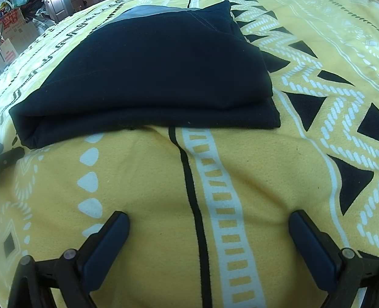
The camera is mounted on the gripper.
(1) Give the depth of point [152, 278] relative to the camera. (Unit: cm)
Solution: 7.7
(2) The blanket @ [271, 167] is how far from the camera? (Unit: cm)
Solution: 10.0
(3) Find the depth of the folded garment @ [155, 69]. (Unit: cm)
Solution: 13.8
